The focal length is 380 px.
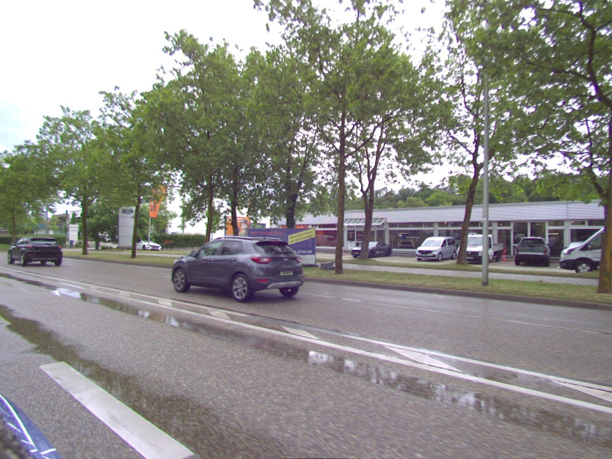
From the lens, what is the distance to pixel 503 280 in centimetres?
1268

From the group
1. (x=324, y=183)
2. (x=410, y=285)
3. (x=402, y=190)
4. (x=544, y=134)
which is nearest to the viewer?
(x=410, y=285)

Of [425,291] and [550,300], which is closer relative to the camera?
[550,300]

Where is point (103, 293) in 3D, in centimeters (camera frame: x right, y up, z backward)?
(-532, -164, -1027)

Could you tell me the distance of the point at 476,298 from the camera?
10513 millimetres

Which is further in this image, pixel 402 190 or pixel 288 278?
pixel 402 190

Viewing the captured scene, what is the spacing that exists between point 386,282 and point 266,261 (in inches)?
242

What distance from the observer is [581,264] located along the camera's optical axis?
54.6ft

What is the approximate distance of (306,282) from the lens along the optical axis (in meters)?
7.93

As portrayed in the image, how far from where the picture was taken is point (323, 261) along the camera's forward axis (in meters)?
8.34

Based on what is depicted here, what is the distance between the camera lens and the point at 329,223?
4166 centimetres

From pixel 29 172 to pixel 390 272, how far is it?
96.7 ft

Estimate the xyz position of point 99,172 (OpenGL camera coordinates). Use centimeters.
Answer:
(-1405, 378, -2653)

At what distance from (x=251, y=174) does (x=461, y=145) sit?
13.8 meters

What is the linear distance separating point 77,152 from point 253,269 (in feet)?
110

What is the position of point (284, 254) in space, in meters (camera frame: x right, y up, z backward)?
(-0.45, -0.51, -8.09)

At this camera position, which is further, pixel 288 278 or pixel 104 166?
pixel 104 166

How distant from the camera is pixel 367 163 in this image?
71.5ft

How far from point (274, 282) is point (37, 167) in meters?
32.6

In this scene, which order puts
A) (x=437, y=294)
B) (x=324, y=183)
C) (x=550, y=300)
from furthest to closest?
(x=324, y=183) > (x=437, y=294) > (x=550, y=300)

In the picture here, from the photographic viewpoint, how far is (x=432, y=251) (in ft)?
91.7

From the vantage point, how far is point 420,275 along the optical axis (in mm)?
15124

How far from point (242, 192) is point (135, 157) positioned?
7.60m
